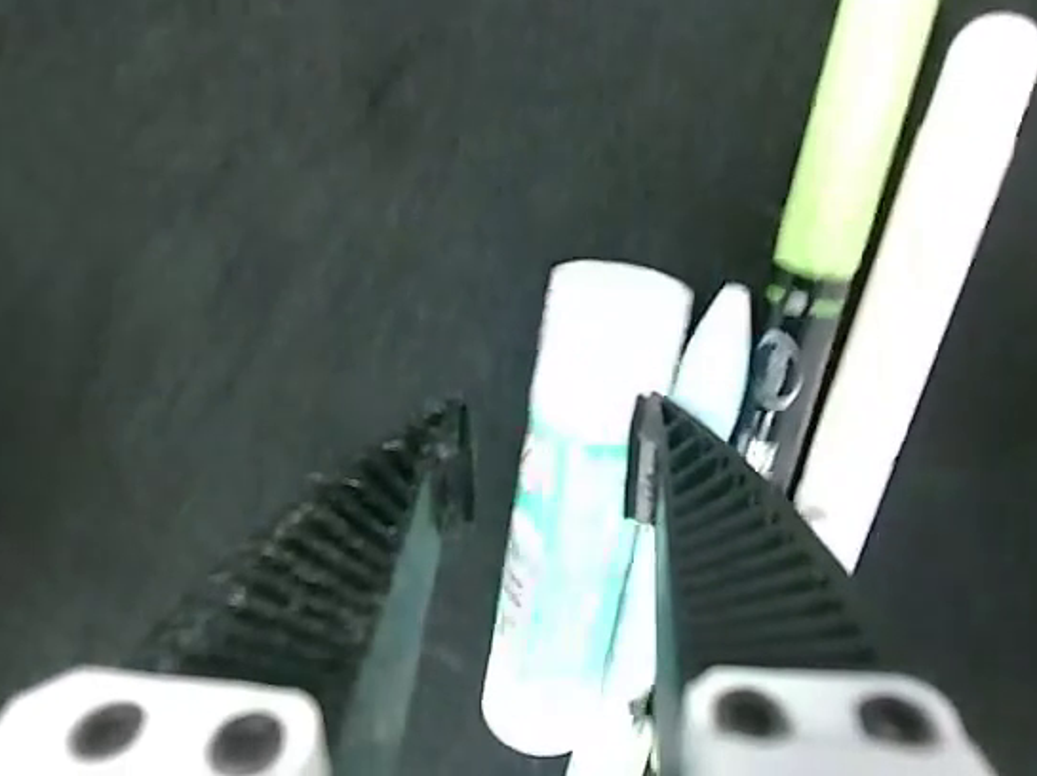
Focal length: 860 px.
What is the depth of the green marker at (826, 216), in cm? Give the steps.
Real span ≈ 1.2 cm
Endpoints: (787, 205), (871, 230)
Apparent span = √((871 − 787)² + (230 − 205)²) = 88 px
Depth = focal length × real span / apparent span = 860 × 1.2 / 88 = 11.7 cm
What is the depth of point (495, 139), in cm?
12.1
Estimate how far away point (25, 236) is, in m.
0.127
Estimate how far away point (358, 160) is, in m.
0.122
